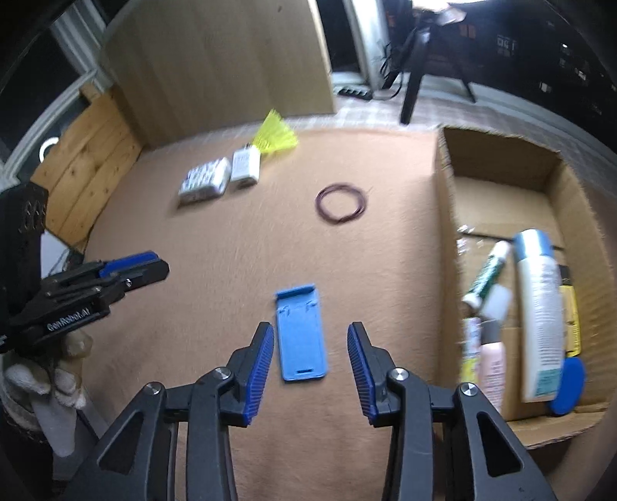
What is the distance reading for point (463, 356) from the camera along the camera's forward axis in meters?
0.10

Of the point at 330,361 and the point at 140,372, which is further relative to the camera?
the point at 140,372

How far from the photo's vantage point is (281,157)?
12.12 inches

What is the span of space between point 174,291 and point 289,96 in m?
0.35

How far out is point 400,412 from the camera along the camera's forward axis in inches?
2.40

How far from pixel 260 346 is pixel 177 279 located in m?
0.22

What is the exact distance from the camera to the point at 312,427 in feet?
0.52

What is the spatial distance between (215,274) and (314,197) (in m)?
0.14

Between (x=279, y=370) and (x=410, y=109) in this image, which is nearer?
(x=279, y=370)

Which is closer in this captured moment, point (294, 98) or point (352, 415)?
point (352, 415)

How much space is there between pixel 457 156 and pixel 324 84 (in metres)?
0.23

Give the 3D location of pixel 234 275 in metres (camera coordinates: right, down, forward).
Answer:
(-0.079, 0.008, 0.241)

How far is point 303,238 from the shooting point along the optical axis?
0.778 feet

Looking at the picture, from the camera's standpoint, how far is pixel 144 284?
15.3 centimetres

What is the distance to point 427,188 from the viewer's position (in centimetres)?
22.4

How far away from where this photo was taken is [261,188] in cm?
28.9

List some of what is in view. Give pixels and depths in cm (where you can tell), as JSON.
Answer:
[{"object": "patterned white packet", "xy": [203, 179], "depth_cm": 29.3}, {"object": "counter", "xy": [216, 239], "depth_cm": 27.1}, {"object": "dark rubber band", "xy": [340, 202]}, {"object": "flat blue plastic holder", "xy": [303, 335], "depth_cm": 19.0}, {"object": "open cardboard box", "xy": [447, 239]}]

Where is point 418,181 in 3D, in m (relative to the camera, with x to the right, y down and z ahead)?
(0.119, -0.094, 0.230)
